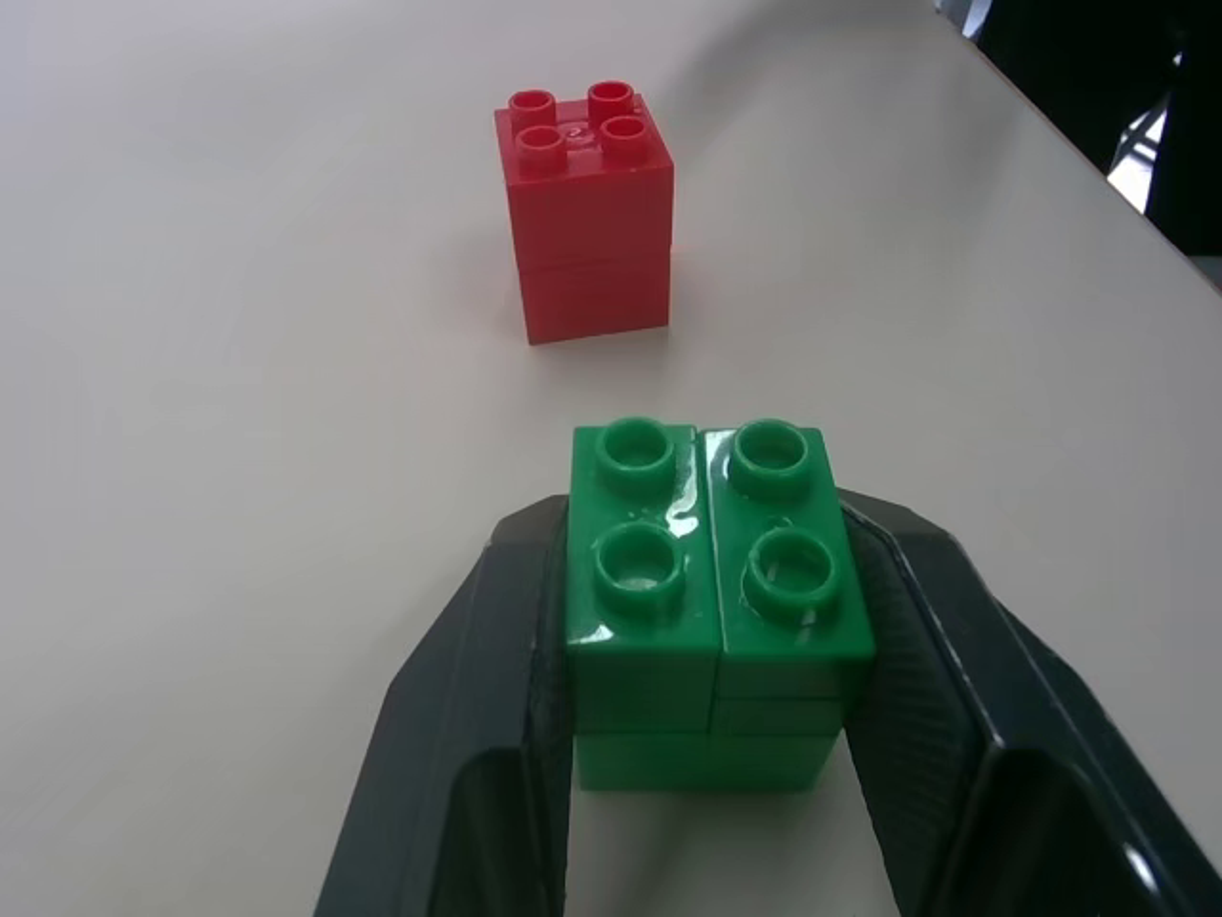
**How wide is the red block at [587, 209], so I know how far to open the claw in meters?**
Around 0.032m.

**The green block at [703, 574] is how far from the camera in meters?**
Around 0.079m.

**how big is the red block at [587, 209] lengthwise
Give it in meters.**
Around 0.050m.

